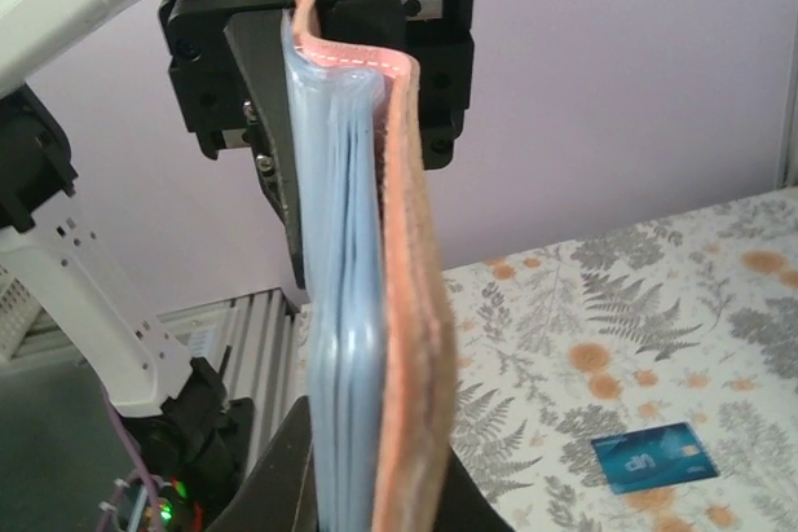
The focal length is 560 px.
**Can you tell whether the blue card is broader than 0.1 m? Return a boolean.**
False

